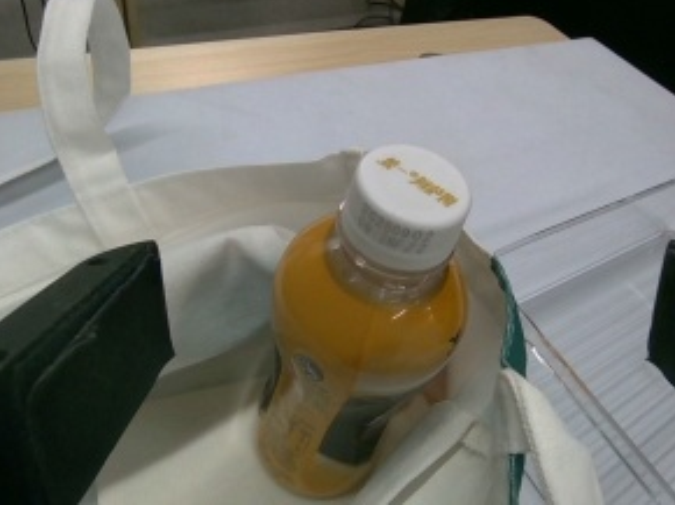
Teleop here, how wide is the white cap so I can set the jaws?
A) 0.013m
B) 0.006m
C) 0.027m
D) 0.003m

C)

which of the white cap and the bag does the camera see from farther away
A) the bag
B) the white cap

A)

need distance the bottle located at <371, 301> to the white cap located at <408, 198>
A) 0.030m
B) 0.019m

A)

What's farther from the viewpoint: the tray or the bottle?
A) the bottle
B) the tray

B)

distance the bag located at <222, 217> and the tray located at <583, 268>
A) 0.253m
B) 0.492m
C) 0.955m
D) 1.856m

A)

